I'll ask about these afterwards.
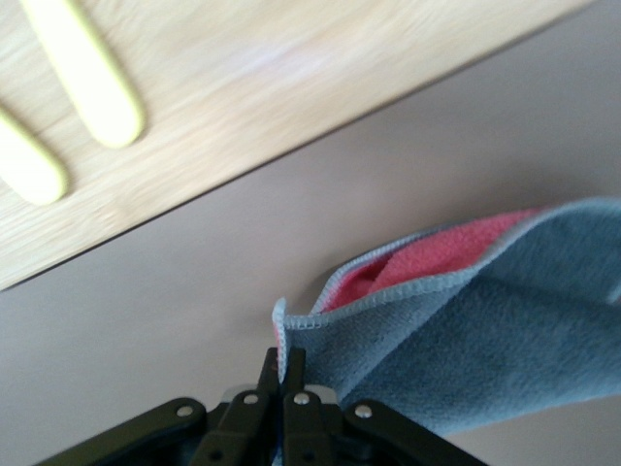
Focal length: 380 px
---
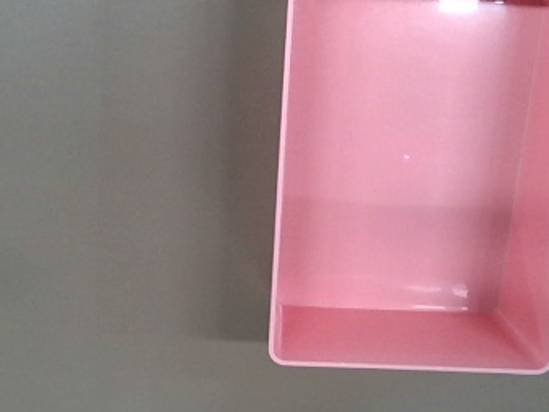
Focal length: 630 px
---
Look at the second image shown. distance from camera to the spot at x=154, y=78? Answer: 55.7 cm
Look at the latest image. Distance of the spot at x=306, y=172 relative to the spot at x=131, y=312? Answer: 21.9 cm
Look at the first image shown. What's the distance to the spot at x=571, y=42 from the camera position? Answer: 15.4 cm
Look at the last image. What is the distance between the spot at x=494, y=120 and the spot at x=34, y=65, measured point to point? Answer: 41.8 cm
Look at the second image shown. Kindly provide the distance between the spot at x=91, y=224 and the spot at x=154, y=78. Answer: 15.1 cm
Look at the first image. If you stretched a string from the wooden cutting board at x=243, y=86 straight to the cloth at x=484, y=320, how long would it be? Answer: 15.3 cm
